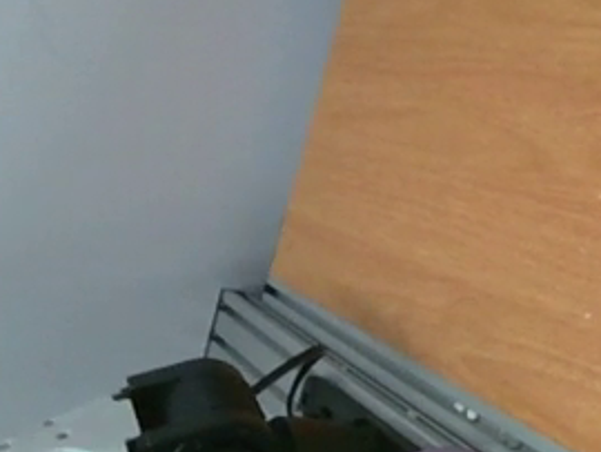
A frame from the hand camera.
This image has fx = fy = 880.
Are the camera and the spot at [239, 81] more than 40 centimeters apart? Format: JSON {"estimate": true}
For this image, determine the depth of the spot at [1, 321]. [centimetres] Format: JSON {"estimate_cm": 77.0}
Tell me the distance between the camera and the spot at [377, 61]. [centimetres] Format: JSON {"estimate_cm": 66.7}
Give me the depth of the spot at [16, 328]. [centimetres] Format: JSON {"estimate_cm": 77.6}
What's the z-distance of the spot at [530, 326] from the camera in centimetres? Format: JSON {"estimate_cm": 45.3}
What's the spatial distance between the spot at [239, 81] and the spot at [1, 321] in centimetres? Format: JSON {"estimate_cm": 28.3}
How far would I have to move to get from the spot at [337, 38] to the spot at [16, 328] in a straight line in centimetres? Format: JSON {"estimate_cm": 35.9}
